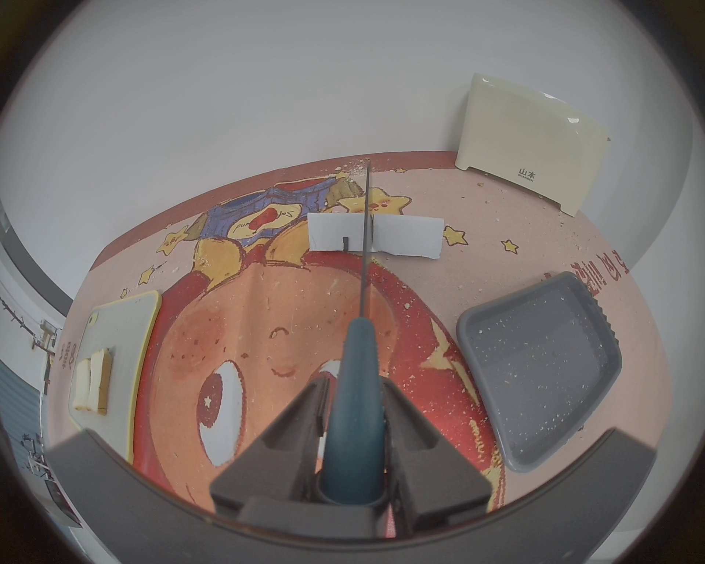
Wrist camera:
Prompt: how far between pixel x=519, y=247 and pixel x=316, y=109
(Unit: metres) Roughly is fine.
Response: 0.35 metres

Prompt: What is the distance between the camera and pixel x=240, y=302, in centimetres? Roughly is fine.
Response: 15 centimetres

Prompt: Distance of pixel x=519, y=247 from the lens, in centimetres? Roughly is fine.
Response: 16 centimetres

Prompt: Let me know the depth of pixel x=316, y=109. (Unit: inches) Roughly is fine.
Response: 10 inches

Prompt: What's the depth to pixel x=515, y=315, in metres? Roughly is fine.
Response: 0.11 metres

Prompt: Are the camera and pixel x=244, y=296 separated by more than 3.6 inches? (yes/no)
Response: yes

